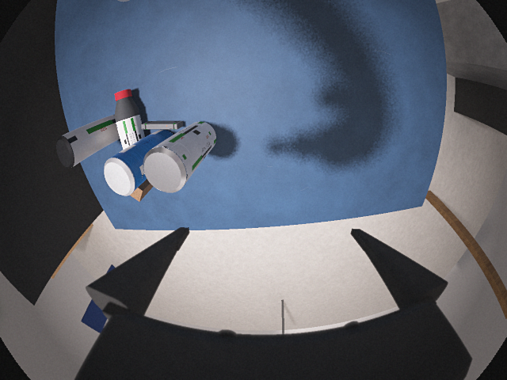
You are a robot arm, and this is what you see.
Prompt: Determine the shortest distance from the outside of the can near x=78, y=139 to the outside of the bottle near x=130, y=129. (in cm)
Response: ~1.2 cm.

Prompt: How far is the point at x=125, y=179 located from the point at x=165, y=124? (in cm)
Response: ~11.6 cm.

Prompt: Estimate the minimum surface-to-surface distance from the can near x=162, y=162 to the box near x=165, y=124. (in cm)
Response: ~1.0 cm.

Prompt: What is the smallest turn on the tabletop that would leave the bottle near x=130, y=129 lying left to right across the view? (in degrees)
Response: ~86°.

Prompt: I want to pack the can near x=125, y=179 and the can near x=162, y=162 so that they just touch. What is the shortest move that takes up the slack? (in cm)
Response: ~1.9 cm.

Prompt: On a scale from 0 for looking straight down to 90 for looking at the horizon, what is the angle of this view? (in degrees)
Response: ~32°.

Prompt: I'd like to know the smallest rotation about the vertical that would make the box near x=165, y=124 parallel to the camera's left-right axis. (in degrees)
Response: ~6°.

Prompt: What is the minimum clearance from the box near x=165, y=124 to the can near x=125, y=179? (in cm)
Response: ~0.5 cm.

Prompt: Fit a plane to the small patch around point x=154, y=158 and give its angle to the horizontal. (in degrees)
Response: ~0°.

